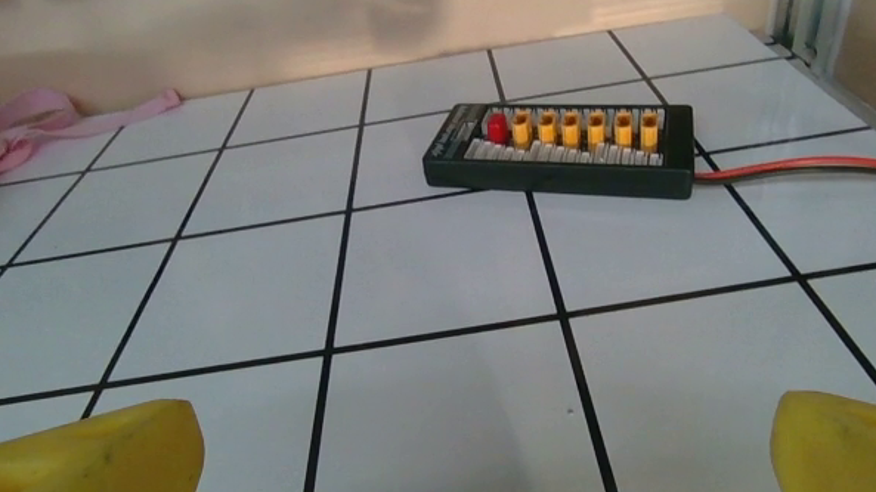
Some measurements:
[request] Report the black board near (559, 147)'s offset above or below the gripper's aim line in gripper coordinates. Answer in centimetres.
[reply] down by 3.7 cm
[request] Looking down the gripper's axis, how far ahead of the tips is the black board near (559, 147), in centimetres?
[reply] 23.0 cm
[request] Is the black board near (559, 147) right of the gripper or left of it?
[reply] right
